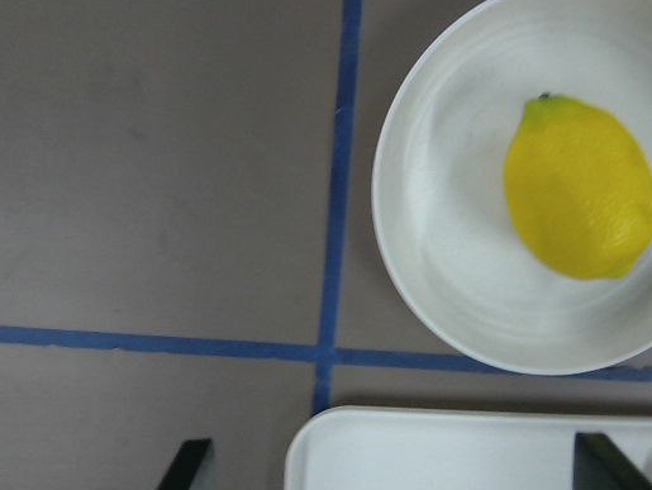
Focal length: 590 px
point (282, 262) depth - 12.8 inches
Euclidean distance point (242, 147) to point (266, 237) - 2.0 inches
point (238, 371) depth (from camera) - 13.3 inches
